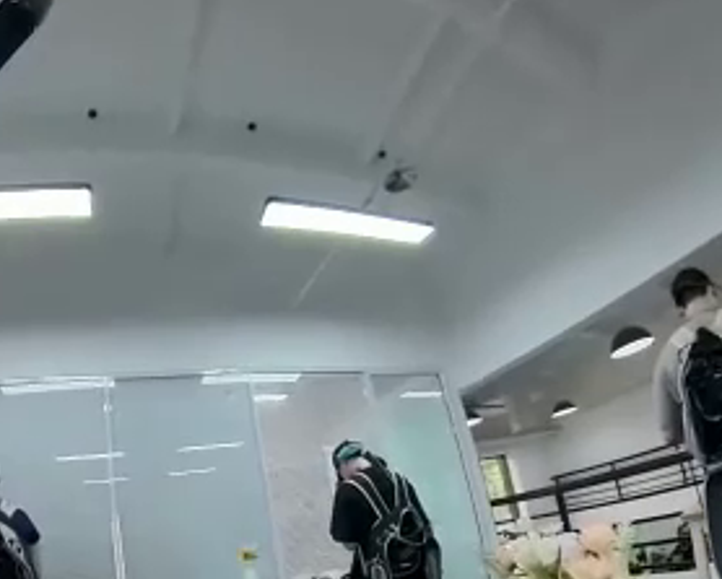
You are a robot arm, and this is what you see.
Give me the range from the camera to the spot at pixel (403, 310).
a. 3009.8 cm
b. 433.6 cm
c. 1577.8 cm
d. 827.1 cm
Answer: b.
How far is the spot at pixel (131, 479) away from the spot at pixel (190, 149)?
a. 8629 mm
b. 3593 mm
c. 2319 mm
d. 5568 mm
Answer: c.
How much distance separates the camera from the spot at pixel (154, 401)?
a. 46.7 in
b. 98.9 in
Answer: b.
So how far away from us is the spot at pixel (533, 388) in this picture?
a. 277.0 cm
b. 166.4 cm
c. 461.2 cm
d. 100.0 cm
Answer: c.
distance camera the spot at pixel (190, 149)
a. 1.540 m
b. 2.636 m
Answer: b.
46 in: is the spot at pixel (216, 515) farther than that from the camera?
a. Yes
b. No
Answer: a.
